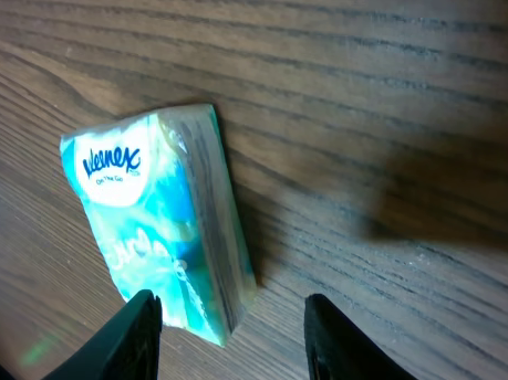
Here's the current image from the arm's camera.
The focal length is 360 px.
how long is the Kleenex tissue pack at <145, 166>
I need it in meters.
0.068 meters

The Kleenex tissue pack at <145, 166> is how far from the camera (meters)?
0.099 meters

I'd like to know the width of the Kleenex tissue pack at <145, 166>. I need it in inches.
1.9 inches

